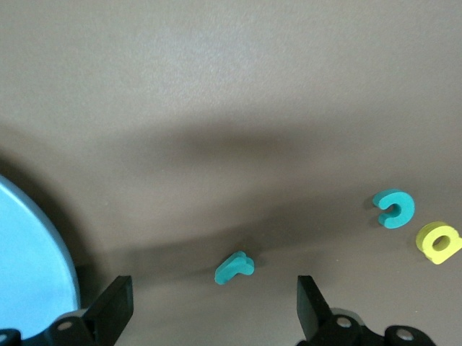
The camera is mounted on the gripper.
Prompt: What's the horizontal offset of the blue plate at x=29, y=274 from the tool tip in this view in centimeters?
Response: 12.0cm to the left

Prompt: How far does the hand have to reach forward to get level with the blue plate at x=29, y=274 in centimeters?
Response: 1.3cm

